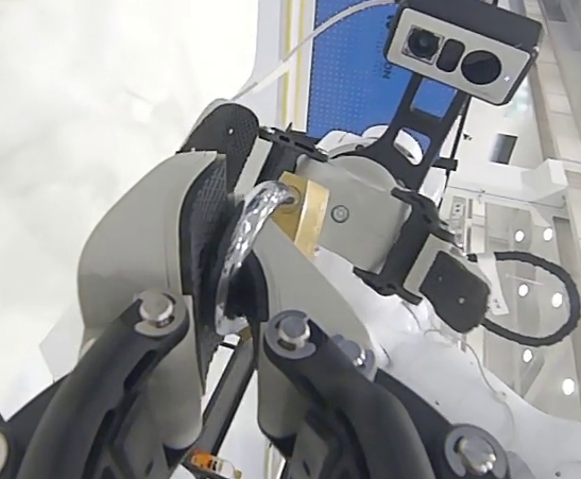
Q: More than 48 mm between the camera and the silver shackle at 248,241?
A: yes
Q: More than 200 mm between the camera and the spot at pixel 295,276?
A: no
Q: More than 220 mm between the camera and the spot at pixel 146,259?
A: no
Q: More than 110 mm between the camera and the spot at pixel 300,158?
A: yes
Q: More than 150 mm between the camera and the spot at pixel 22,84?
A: yes
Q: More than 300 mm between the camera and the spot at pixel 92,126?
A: yes
